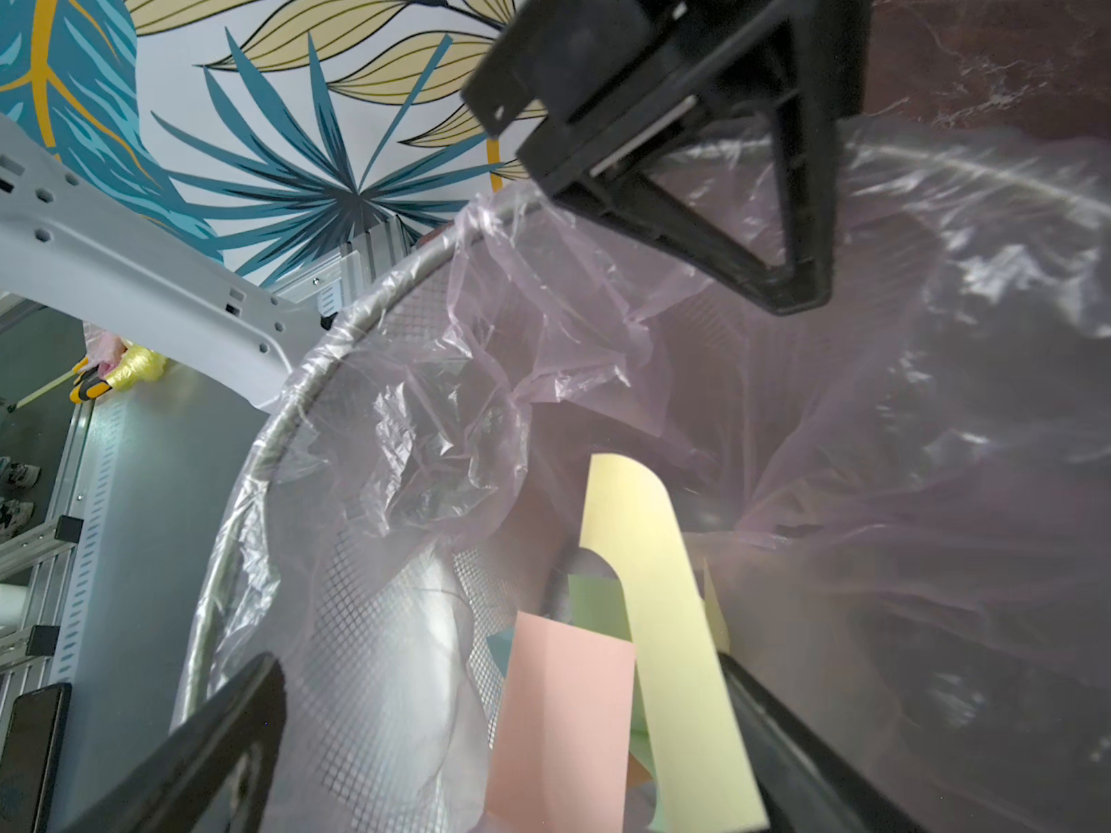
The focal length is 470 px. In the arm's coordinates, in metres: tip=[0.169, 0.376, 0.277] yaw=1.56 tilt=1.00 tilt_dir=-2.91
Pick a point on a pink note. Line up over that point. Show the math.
Pink note: pixel (560, 722)
Going straight down, the gripper lands at: (589, 678)
Gap right in the image ≈ -0.012 m
Gap up in the image ≈ -0.014 m
Image right, in the arm's axes = (cos(yaw), sin(yaw)) = (cos(1.56), sin(1.56)) = (0.011, 1.000)
Image up, in the arm's axes = (-sin(yaw), cos(yaw)) = (-1.000, 0.011)
Move = gap right × image right + gap up × image up = -0.012 × (0.011, 1.000) + (-0.014) × (-1.000, 0.011) = (0.014, -0.012) m
Goal = tip + move = (0.169, 0.376) + (0.014, -0.012) = (0.183, 0.364) m
Length of the move = √(0.014² + (-0.012)²) = 0.018 m
Lined up before the move (within 0.02 m)? 0.018 < 0.02, so yes
